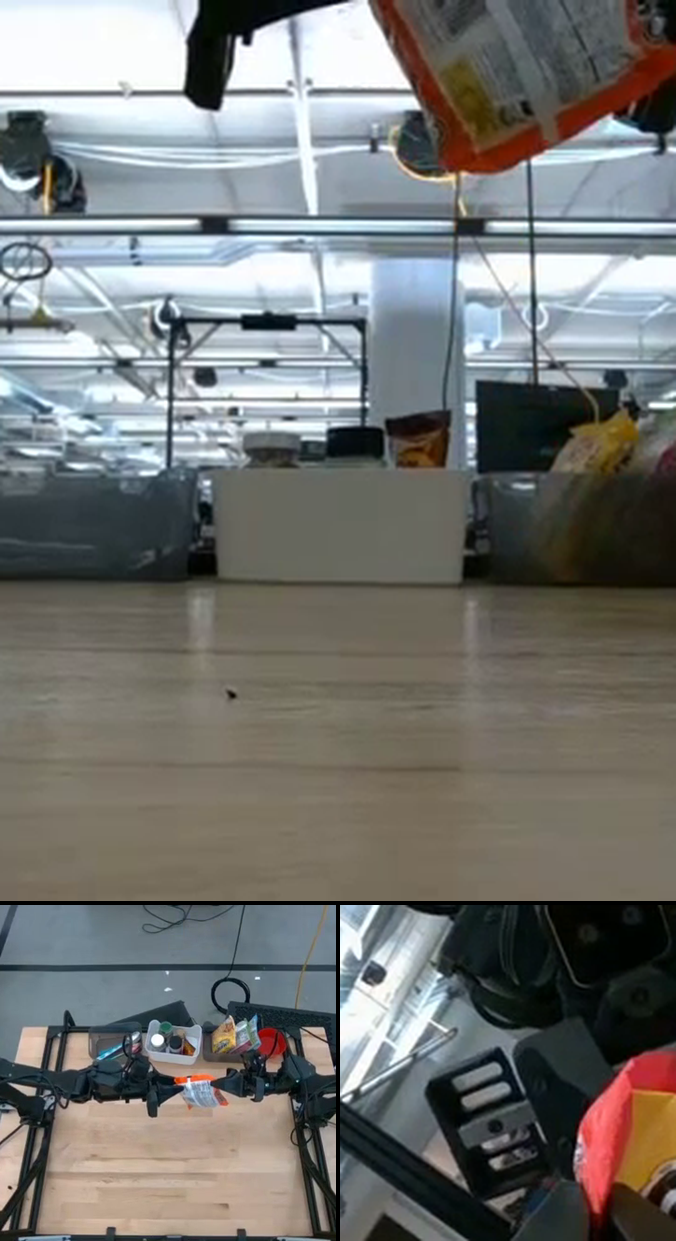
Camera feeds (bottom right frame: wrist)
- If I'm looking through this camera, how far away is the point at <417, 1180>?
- 70.9 centimetres
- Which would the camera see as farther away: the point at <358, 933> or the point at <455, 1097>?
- the point at <358, 933>
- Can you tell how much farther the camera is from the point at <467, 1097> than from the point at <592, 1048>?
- 3.6 centimetres
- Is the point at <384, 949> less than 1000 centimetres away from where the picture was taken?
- yep
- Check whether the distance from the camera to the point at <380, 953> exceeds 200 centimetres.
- yep
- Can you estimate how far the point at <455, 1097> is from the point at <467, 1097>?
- 0.5 centimetres
